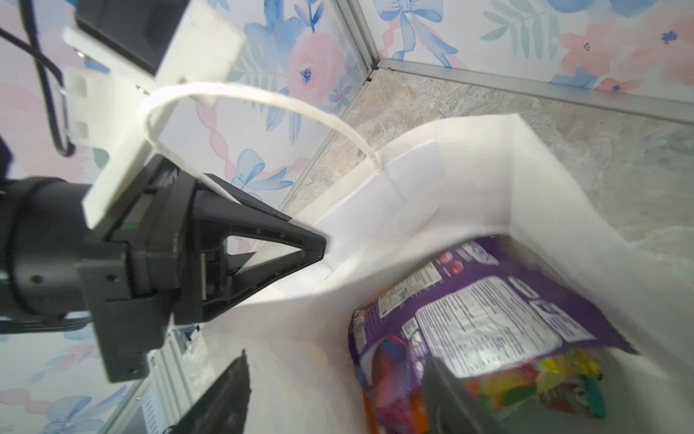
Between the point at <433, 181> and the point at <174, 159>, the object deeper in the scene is the point at <433, 181>.
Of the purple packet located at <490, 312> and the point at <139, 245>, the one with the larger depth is the purple packet located at <490, 312>.
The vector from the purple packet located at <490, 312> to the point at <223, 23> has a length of 0.202 m.
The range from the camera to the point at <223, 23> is 0.093 m.
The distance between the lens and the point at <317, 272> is 0.182 m.
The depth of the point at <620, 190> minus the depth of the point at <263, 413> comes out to 0.154 m.
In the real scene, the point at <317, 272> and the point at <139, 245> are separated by 0.109 m, point to point.
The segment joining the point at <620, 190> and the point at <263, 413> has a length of 0.409 m.
